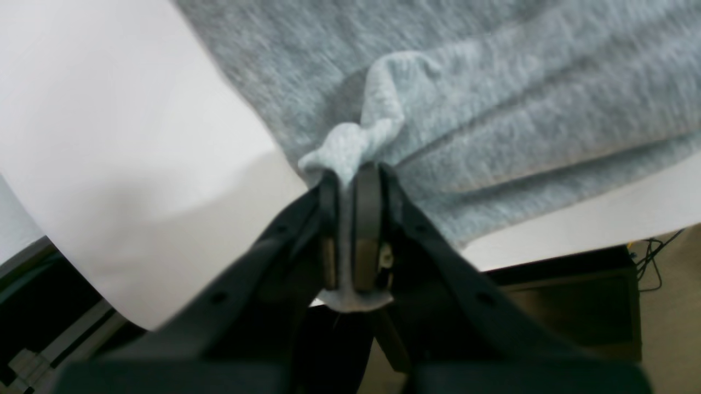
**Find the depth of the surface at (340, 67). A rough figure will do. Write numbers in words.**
Fourteen centimetres

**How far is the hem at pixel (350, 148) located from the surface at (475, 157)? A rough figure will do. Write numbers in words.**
Five centimetres

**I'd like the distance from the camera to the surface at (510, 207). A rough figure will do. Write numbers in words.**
Fourteen centimetres

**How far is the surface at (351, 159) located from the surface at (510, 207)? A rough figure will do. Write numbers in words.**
Eight centimetres

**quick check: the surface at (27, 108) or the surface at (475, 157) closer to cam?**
The surface at (475, 157)

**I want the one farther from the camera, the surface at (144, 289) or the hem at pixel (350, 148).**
The surface at (144, 289)

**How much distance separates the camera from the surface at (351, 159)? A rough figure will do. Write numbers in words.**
Eleven centimetres

